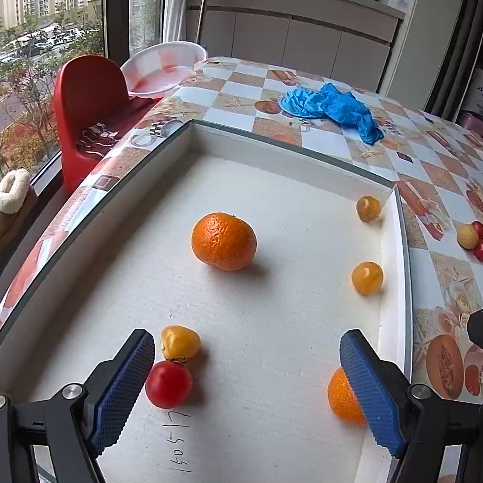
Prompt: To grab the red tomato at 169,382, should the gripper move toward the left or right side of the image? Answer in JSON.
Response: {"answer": "left"}

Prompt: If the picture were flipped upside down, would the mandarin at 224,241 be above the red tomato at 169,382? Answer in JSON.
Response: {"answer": "no"}

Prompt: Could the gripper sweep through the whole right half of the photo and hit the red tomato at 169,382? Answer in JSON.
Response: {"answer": "no"}

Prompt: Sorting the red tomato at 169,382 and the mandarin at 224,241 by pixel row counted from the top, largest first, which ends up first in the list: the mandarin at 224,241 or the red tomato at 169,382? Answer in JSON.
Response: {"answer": "the red tomato"}

